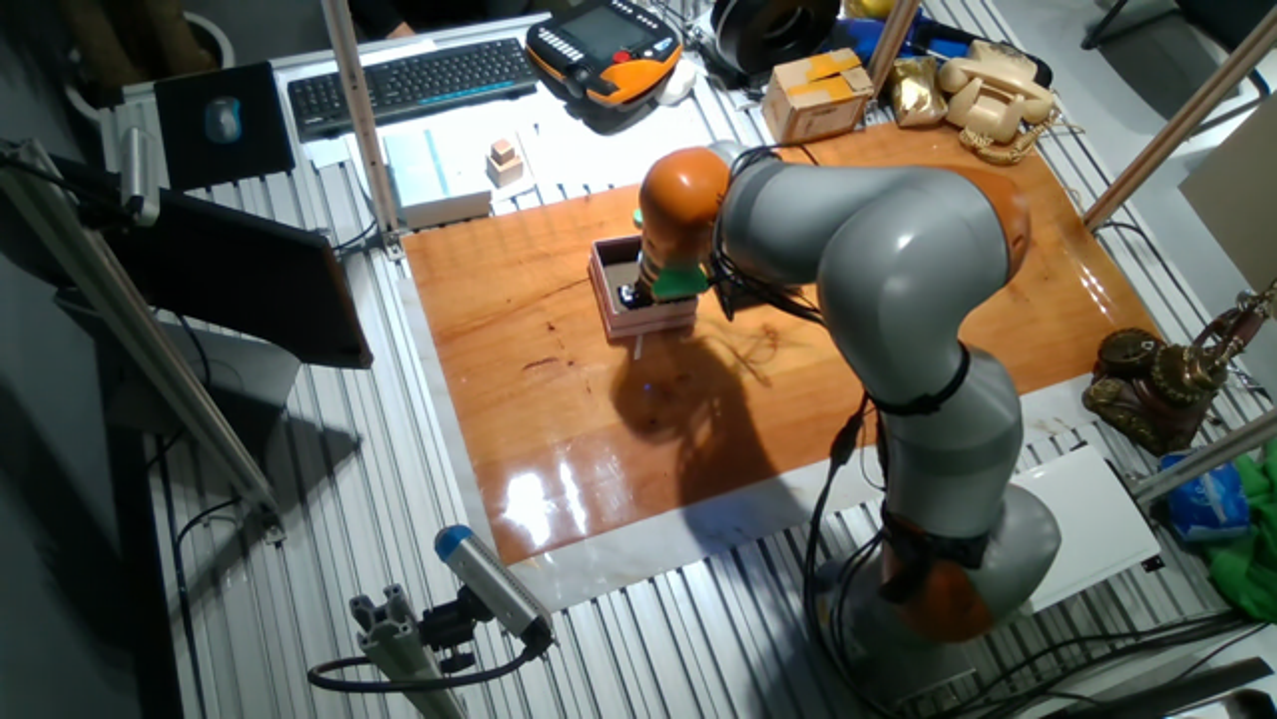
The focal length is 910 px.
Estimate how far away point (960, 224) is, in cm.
79.0
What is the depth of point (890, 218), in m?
0.802
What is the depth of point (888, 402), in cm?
87.8
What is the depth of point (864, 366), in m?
0.839
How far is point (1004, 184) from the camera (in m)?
0.824
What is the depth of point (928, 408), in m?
0.856
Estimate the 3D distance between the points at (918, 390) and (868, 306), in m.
0.109
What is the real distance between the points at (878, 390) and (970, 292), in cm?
12.8
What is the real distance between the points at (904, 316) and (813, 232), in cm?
18.0
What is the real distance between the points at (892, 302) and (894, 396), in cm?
11.7
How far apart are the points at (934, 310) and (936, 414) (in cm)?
12.0
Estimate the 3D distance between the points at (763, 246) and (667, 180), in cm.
19.6
